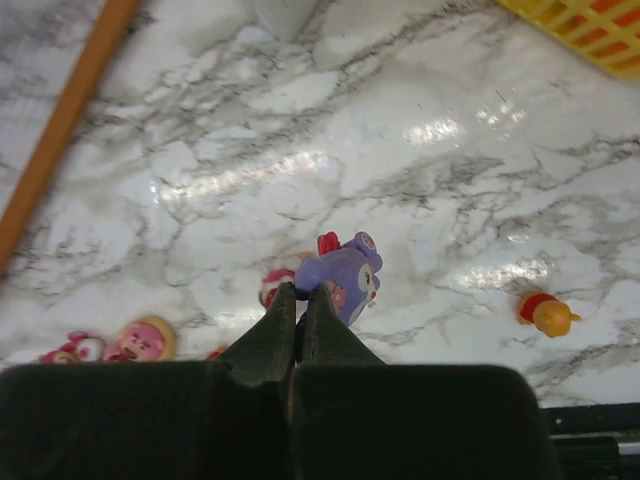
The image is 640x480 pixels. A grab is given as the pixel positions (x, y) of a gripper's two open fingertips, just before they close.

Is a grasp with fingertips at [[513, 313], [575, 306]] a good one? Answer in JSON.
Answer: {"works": true}

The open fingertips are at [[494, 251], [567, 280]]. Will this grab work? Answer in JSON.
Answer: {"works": false, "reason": "misses"}

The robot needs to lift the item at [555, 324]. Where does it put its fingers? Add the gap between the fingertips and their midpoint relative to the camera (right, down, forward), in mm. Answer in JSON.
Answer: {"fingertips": [[517, 331], [565, 286]], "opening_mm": 48, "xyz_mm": [165, 51, 294]}

